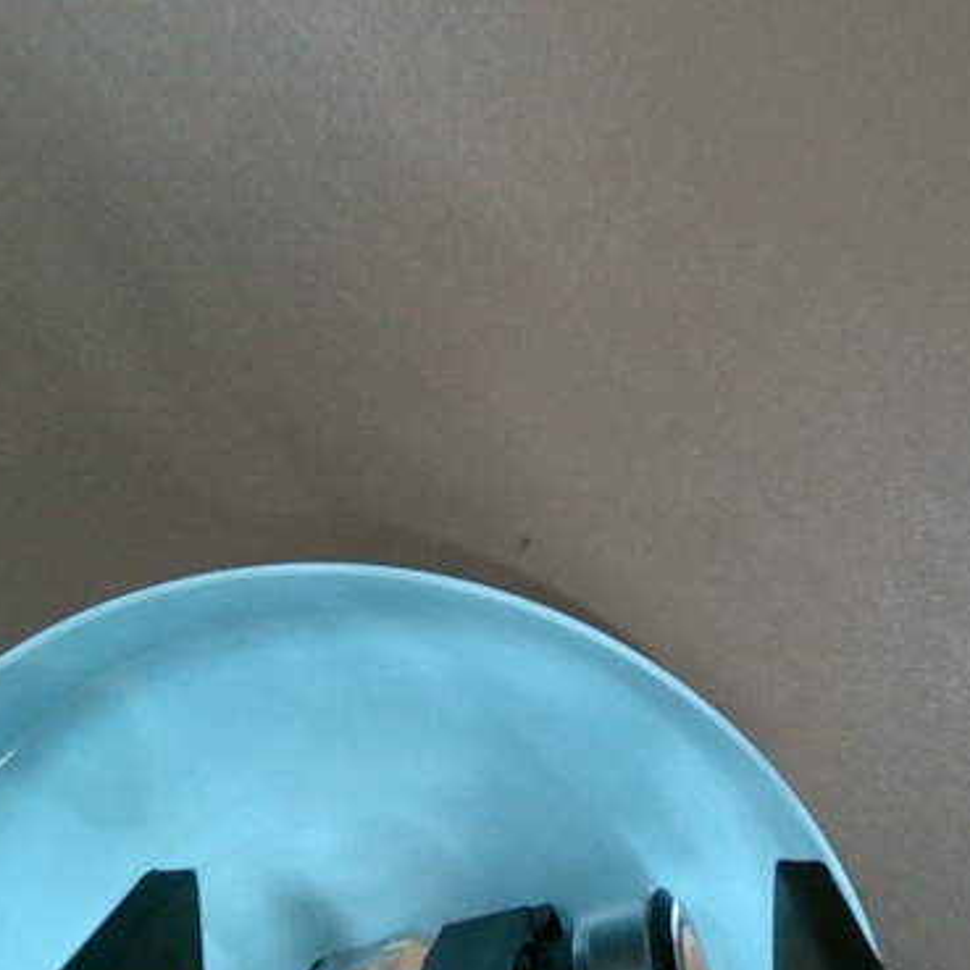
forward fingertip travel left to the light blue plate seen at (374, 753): 15 mm.
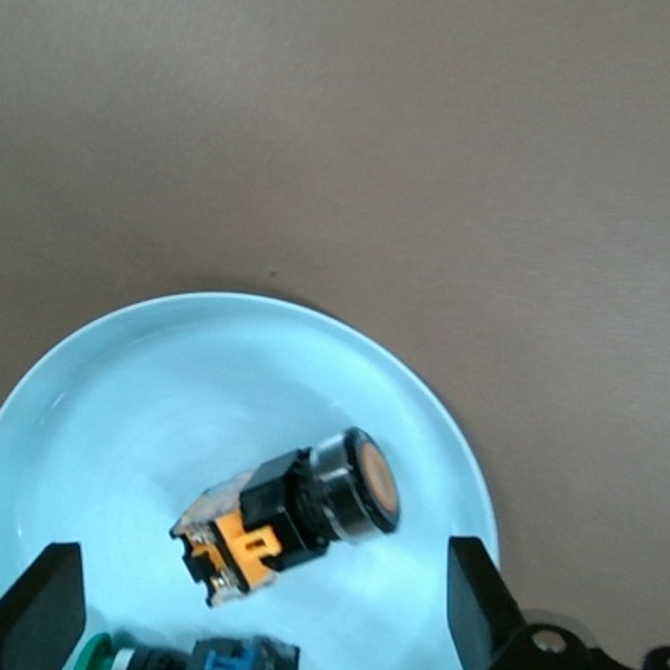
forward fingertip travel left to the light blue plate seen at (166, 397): 75 mm.
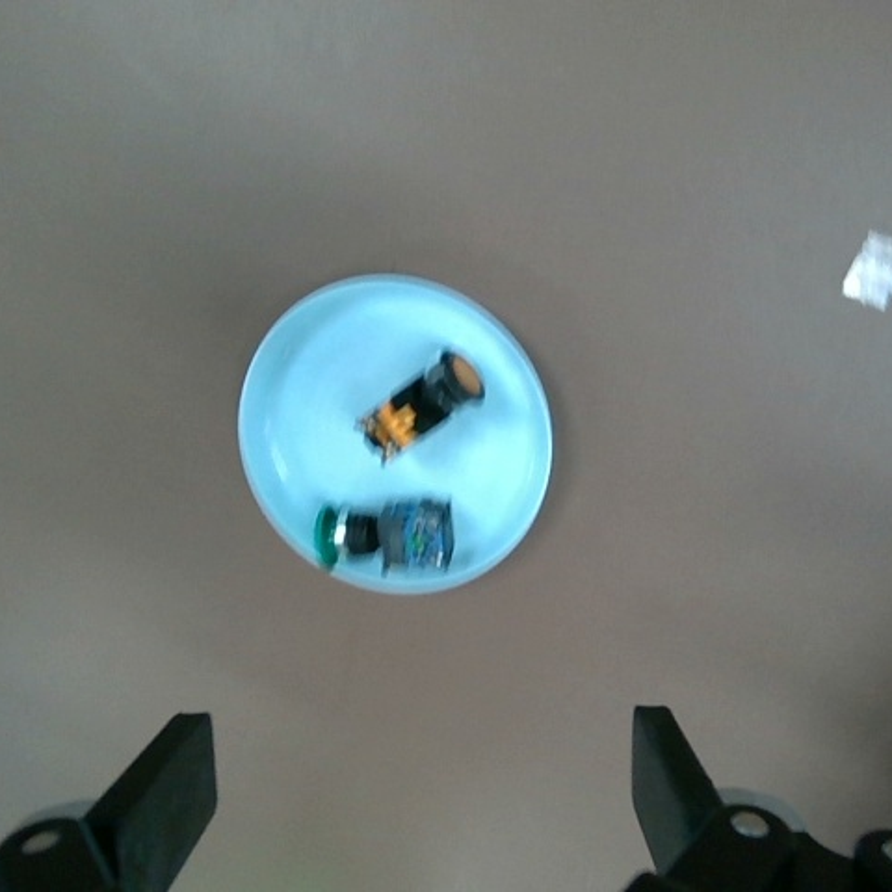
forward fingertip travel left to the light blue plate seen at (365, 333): 262 mm.
